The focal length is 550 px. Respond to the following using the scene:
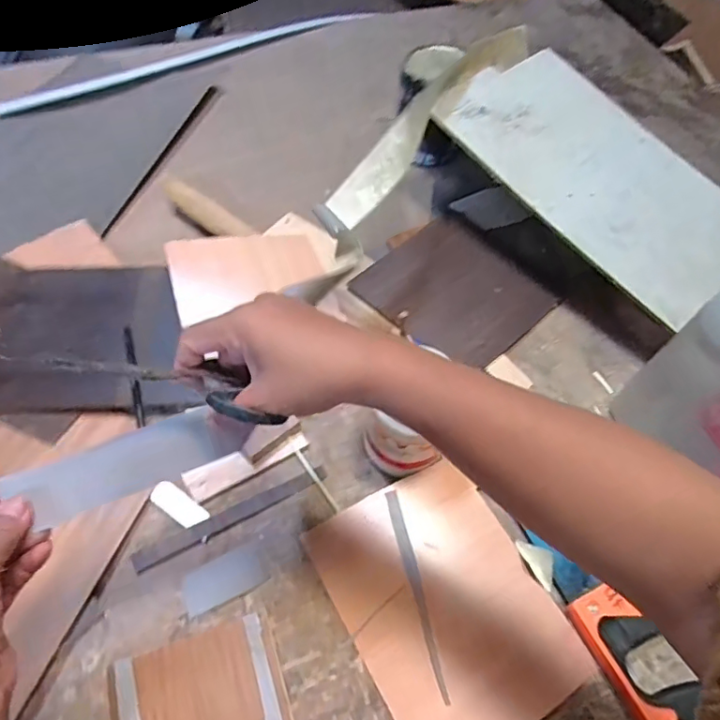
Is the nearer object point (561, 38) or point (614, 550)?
point (614, 550)

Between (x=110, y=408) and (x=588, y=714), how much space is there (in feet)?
1.706

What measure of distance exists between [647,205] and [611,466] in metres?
0.517

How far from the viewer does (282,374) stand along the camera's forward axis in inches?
12.55

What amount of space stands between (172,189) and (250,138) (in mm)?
184

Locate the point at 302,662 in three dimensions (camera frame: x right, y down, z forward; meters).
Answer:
(-0.048, 0.251, 0.453)

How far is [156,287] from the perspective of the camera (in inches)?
24.12

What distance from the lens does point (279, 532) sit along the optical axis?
51.3 centimetres

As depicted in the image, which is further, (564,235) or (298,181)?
(298,181)

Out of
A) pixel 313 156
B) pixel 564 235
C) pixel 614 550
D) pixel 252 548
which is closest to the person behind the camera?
pixel 614 550

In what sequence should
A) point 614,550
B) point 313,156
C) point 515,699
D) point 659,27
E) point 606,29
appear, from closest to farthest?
1. point 614,550
2. point 515,699
3. point 313,156
4. point 606,29
5. point 659,27

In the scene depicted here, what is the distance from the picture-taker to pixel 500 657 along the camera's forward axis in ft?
1.506

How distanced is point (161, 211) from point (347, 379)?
1.704ft

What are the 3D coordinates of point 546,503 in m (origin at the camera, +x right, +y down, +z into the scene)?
(0.096, 0.074, 0.282)

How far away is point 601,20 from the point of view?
1.104 metres

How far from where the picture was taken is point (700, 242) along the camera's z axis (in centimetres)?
65.4

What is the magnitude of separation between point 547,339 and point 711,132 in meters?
0.573

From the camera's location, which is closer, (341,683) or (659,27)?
(341,683)

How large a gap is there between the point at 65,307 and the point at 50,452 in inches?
7.01

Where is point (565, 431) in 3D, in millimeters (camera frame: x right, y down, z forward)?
(105, 37, 278)

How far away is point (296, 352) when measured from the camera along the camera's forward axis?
0.315m

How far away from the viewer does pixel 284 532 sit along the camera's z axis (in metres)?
0.513

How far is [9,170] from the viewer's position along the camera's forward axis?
0.759 m
